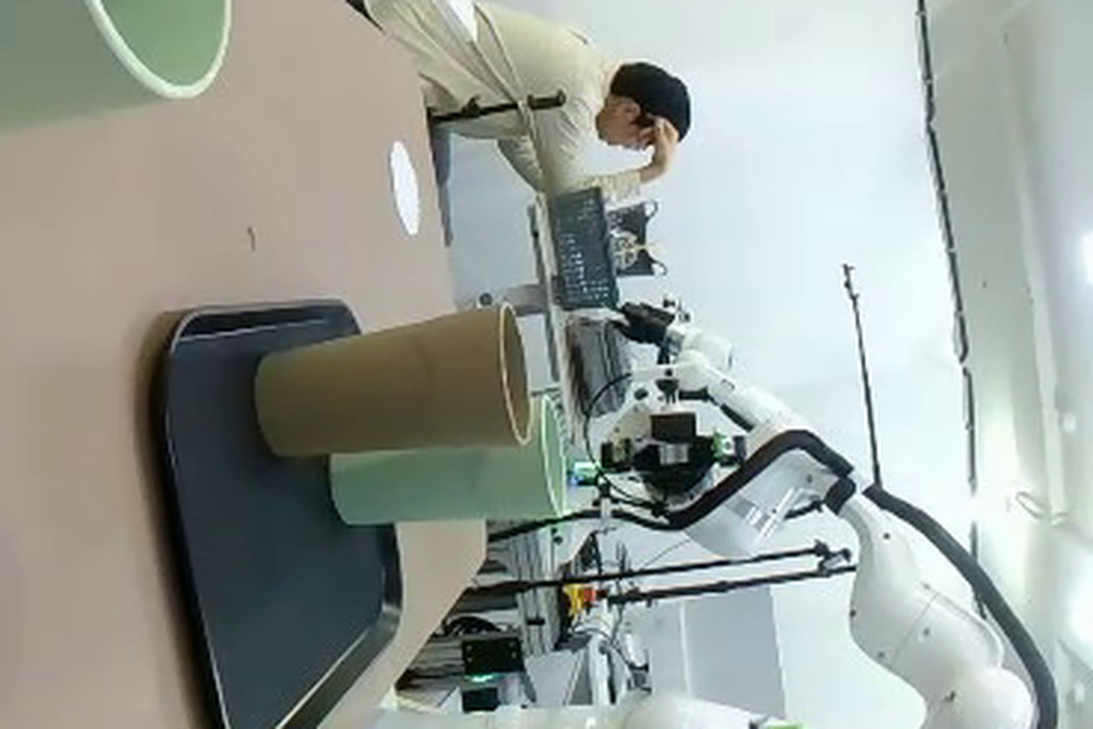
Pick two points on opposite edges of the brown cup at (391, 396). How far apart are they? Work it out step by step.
Physical span ≈ 6.9 cm
Opposite edges: (385, 329), (397, 447)
Span in pixels = √((397 − 385)² + (447 − 329)²) = 119 px
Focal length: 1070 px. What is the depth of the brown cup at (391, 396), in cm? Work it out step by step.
Distance = focal length × physical span ÷ span in pixels = 1070 × 6.9 ÷ 119 = 62.0 cm
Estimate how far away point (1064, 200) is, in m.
3.411
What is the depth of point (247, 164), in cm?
68.8
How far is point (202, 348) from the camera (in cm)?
58.1
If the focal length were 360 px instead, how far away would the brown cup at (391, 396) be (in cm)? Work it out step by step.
Distance = focal length × physical span ÷ span in pixels = 360 × 6.9 ÷ 119 = 20.9 cm
